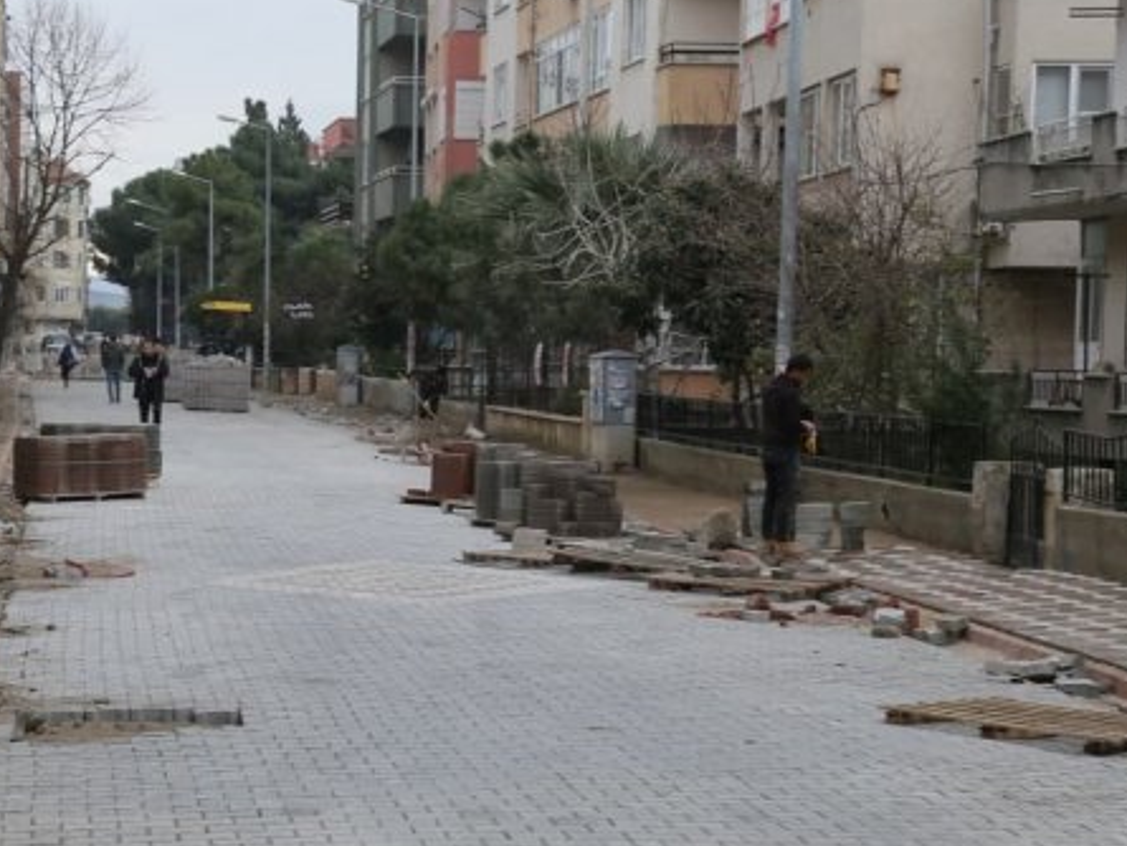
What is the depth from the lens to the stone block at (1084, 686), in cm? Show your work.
Edge pixels: (1054, 684), (1108, 689)
Real size parallel to the image plane ≈ 33.3 cm
Size in the image = sqrt((1108 - 1054)^2 + (689 - 684)^2) = 54 px
Focal length ≈ 2090 px
Distance = focal length * real size / size in the image = 2090 * 33.3 / 54 = 1288.8 cm
